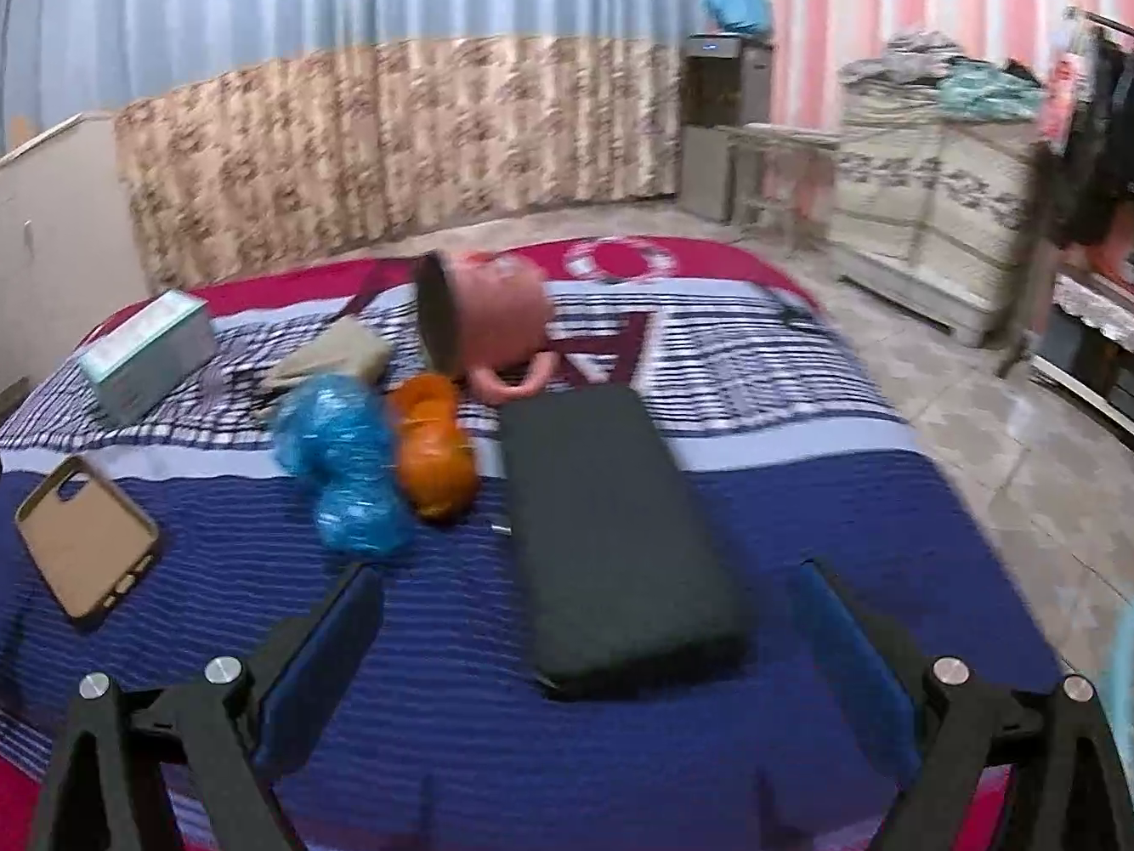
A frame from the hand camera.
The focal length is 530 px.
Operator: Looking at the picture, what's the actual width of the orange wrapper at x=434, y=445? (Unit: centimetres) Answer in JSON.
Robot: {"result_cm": 3.4}
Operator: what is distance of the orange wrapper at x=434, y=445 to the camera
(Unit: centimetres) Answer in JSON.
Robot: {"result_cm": 21.9}
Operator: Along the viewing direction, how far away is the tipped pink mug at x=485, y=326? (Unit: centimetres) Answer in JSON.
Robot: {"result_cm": 28.0}
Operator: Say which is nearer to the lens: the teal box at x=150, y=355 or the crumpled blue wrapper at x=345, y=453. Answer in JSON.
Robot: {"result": "crumpled blue wrapper"}
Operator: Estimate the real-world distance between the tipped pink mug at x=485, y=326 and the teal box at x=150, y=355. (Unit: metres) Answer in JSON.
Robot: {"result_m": 0.256}
